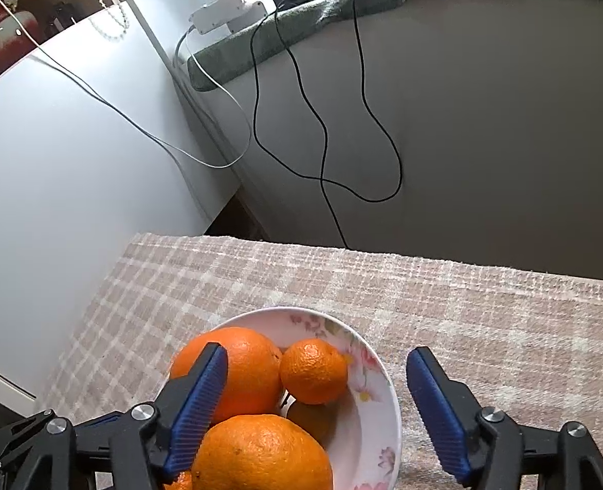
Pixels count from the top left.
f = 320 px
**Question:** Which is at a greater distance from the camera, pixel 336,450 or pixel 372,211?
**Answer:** The farther one is pixel 372,211.

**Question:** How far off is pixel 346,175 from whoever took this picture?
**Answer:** I'd estimate 54.9 cm.

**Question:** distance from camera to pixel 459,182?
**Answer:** 46.1 cm or so.

